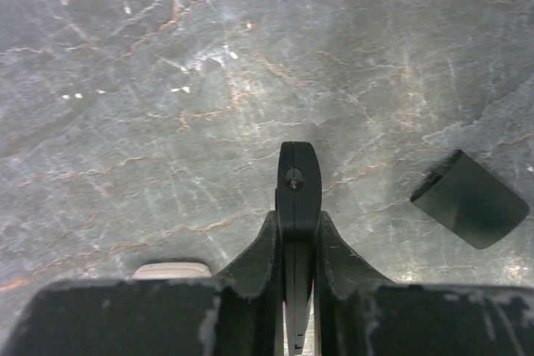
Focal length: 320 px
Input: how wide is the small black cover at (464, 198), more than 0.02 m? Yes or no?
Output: yes
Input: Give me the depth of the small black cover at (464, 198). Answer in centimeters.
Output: 17.6 cm
